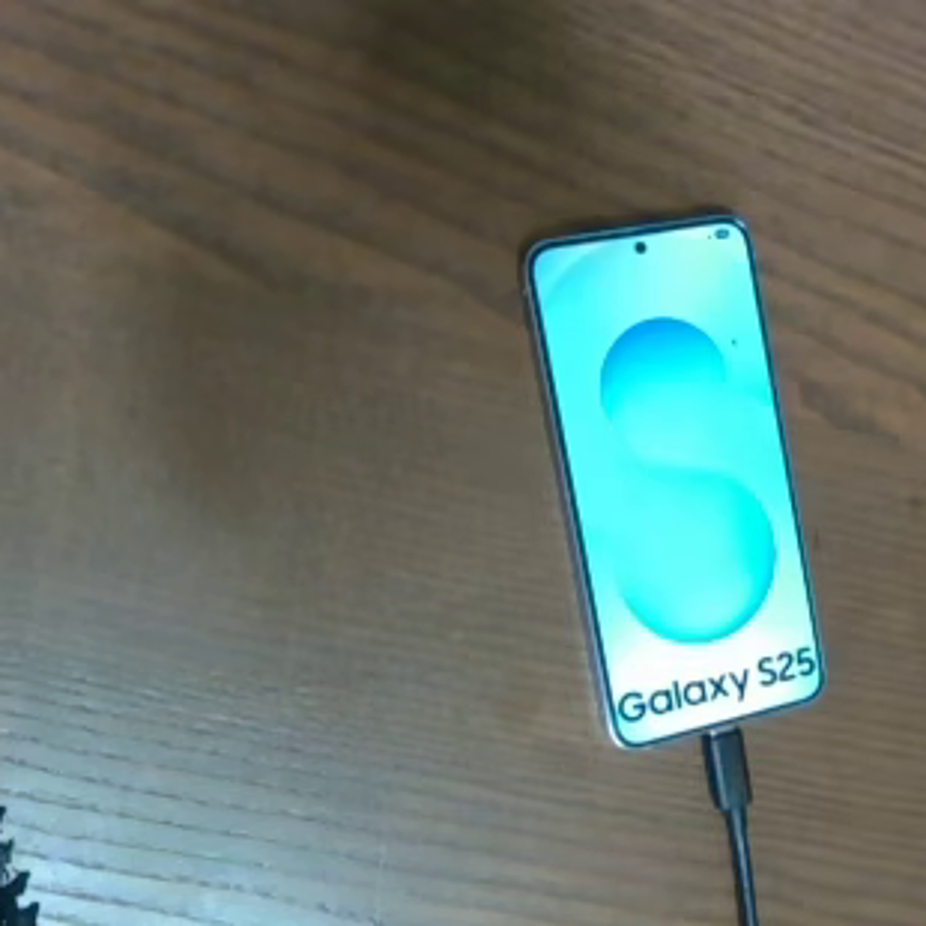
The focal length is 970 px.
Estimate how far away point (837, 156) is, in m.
0.299
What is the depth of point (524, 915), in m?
0.278
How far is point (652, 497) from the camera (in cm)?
27.6
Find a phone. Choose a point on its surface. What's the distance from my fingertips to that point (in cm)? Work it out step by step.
Where the fingertips would meet: pixel (467, 882), depth ≈ 9.5 cm
Phone: pixel (643, 294), depth ≈ 27.4 cm
Forward = object depth − fingertip depth = 27.4 − 9.5 = 17.9 cm
Right of the fingertips ≈ 4.8 cm
Down from the fingertips ≈ -10.3 cm
Straight-line distance = √(forward² + right² + down²) = √(17.9² + 4.8² + (-10.3)²) = 21.2 cm
